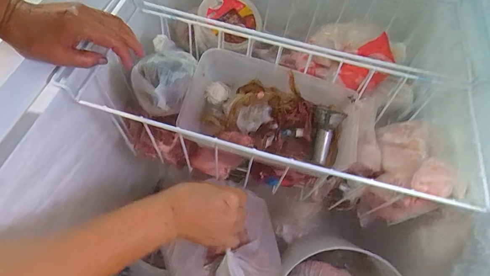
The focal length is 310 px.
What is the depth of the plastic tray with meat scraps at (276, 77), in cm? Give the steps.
Edges: (197, 65), (344, 108)
True span ≈ 23.9 cm
Span in pixels = √((344 − 197)² + (108 − 65)²) = 153 px
Depth = focal length × true span / span in pixels = 310 × 23.9 / 153 = 48.4 cm
